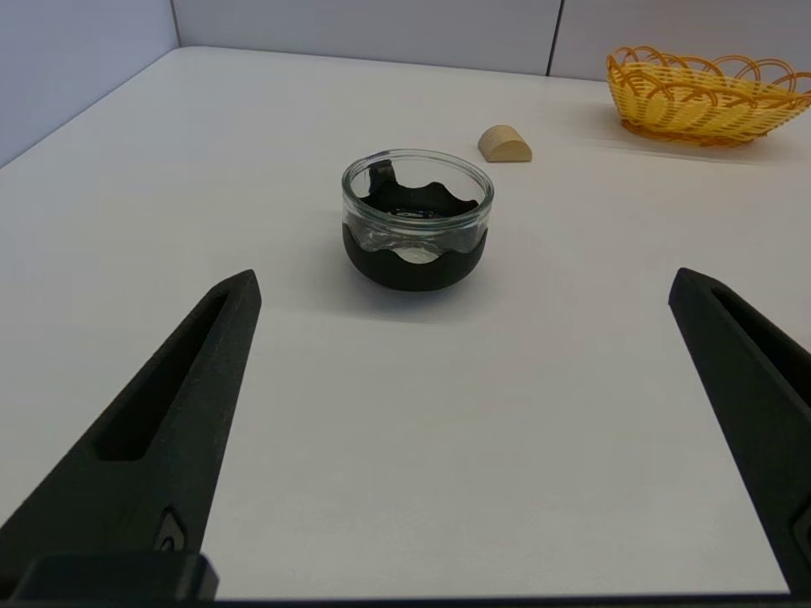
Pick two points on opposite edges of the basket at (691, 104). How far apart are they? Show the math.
True size ≈ 15.7 cm
Opposite edges: (610, 89), (805, 108)
Apparent size = √((805 - 610)² + (108 - 89)²) = 196 px
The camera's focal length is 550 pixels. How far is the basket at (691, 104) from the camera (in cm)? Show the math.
Distance = focal length · true size / apparent size = 550 · 15.7 / 196 = 44.1 cm
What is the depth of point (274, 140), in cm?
41.5
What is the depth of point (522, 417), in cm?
22.9
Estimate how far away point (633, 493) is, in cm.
20.5
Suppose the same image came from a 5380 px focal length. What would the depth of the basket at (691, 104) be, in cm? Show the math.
Distance = focal length · true size / apparent size = 5380 · 15.7 / 196 = 430.9 cm
